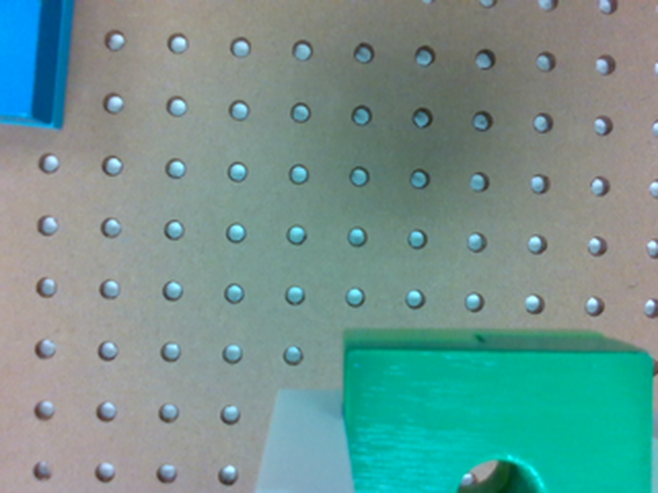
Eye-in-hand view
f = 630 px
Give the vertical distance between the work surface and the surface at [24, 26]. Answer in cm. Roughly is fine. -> 3 cm
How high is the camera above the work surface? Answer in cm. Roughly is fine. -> 26 cm
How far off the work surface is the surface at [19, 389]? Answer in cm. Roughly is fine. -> 0 cm
